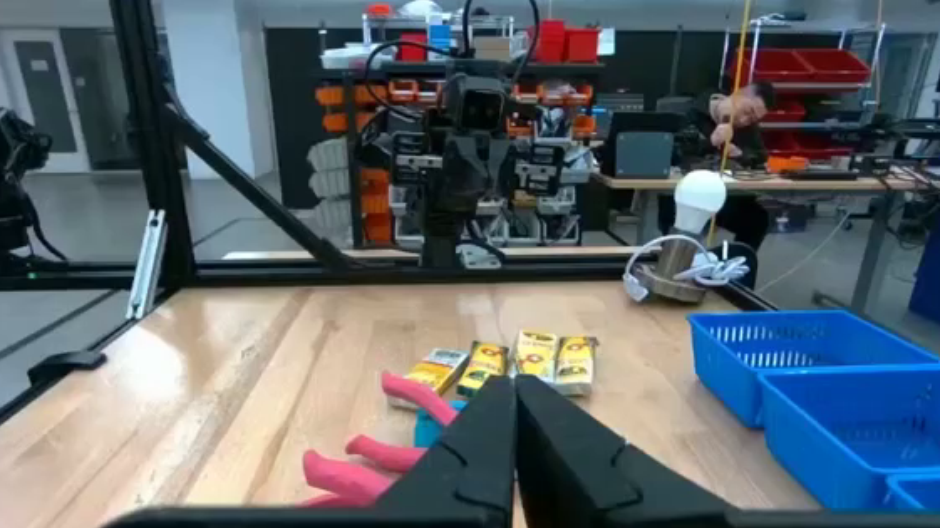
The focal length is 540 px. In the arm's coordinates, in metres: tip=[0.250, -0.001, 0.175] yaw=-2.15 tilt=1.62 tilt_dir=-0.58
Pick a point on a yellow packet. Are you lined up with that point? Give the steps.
Yellow packet: at (486, 364)
Where the gripper would land if it went straight down: below the picture
Error right in the picture: about 0.013 m
Error up in the picture: about 0.343 m
Picture right, in the arm's axes = (cos(yaw), sin(yaw)) = (cos(-2.15), sin(-2.15)) = (-0.547, -0.837)
Picture up, in the arm's axes = (-sin(yaw), cos(yaw)) = (0.837, -0.547)
Move = error right * picture right + error up * picture up = 0.013 * (-0.547, -0.837) + 0.343 * (0.837, -0.547) = (0.280, -0.199) m
Target = tip + move = (0.250, -0.001) + (0.280, -0.199) = (0.530, -0.200) m
Length of the move = sqrt(0.280^2 + (-0.199)^2) = 0.344 m
Lined up (within 0.02 m)? 0.344 >= 0.02, so no
